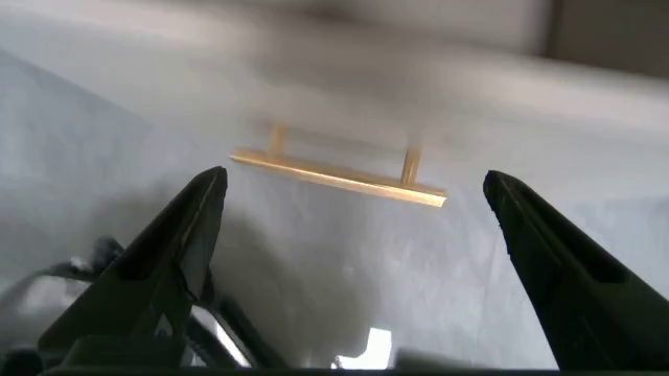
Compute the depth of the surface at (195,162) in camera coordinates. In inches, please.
26.7 in.
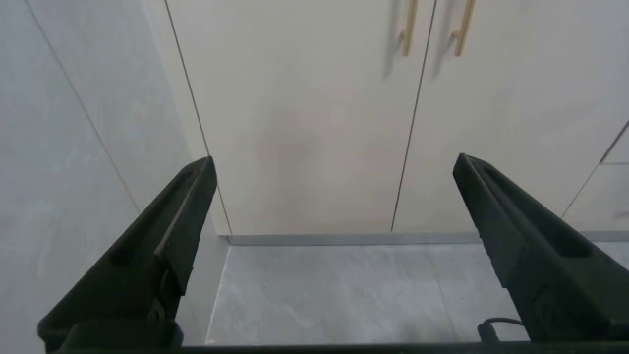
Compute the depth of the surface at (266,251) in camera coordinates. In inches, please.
36.5 in.
